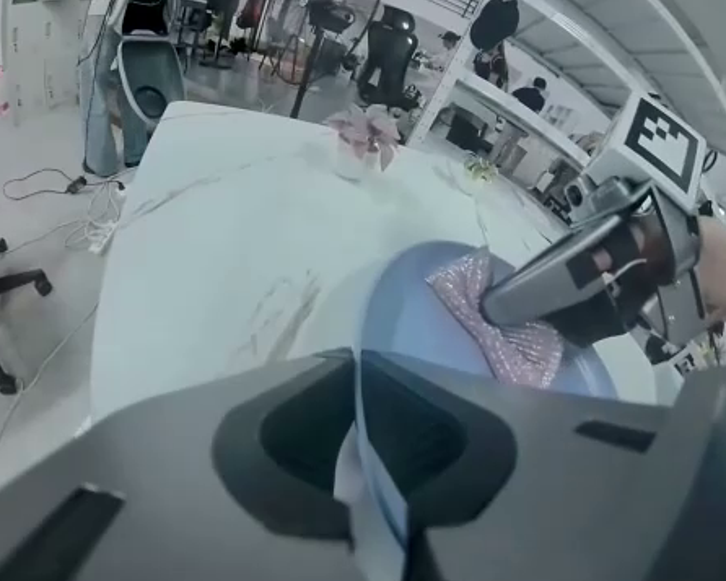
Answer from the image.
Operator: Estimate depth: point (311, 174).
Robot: 0.242 m
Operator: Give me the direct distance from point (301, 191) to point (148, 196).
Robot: 0.133 m
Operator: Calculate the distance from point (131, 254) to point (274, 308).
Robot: 0.093 m
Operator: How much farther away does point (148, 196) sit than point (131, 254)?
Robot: 0.026 m
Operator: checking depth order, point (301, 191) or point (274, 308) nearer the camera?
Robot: Point (274, 308)
